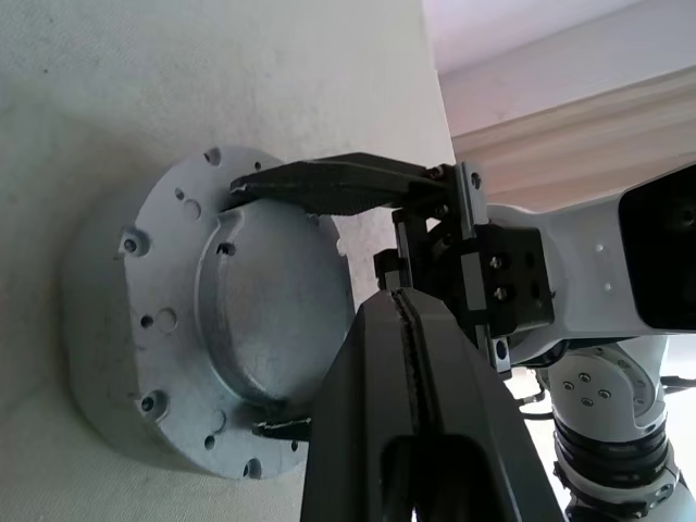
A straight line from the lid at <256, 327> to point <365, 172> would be six centimetres long.
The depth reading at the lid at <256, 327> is twelve centimetres.
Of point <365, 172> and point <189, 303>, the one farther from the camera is point <365, 172>.
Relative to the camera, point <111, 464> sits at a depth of eleven centimetres.
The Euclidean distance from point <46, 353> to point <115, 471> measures four centimetres.
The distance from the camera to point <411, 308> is eight centimetres.
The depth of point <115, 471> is eleven centimetres.
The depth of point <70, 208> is twelve centimetres.
